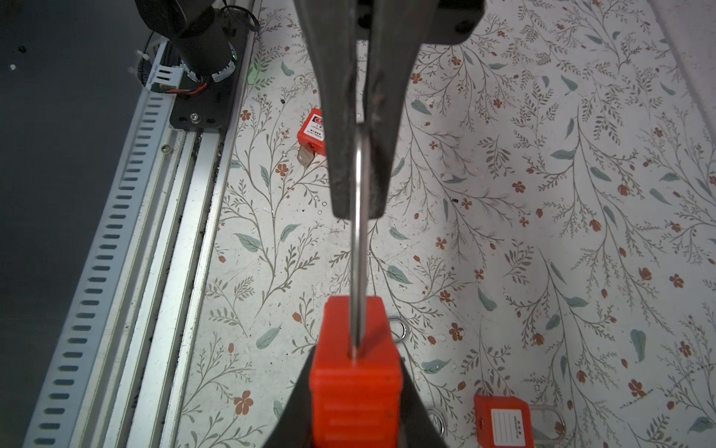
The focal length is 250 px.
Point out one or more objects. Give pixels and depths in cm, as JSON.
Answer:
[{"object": "thin metal bar", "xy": [358, 252], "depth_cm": 6.0}]

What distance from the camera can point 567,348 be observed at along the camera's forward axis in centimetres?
27.9

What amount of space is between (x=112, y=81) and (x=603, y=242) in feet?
2.228

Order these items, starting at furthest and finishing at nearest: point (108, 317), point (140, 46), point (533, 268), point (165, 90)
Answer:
point (140, 46) → point (165, 90) → point (533, 268) → point (108, 317)

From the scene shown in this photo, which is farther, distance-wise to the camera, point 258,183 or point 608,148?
point 608,148

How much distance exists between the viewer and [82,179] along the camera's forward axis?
0.298m

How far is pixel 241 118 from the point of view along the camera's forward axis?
0.339 metres

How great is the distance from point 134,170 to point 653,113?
744 millimetres

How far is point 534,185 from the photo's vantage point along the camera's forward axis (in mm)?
338

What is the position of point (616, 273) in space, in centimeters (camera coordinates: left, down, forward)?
(-32.2, 6.7, 30.9)

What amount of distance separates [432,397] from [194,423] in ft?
0.761

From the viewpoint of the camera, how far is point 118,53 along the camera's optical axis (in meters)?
0.356

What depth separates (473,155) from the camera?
0.345m

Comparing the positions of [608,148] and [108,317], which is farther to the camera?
[608,148]

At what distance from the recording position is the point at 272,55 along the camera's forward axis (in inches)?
14.76

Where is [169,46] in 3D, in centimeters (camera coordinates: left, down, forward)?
(27.5, -23.4, 36.9)

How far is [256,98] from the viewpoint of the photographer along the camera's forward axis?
1.150 feet

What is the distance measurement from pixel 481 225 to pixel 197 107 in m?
0.391
